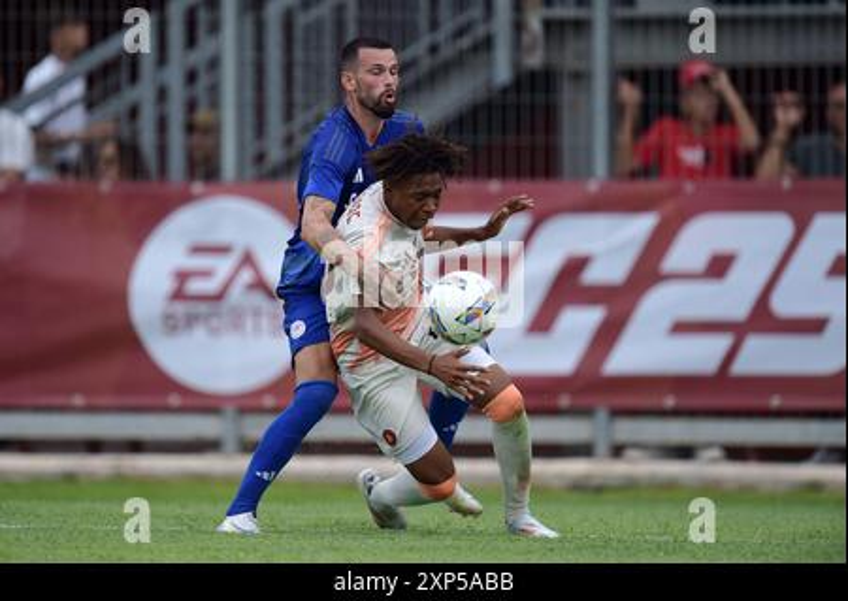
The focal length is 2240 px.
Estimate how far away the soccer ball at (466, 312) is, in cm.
953.9
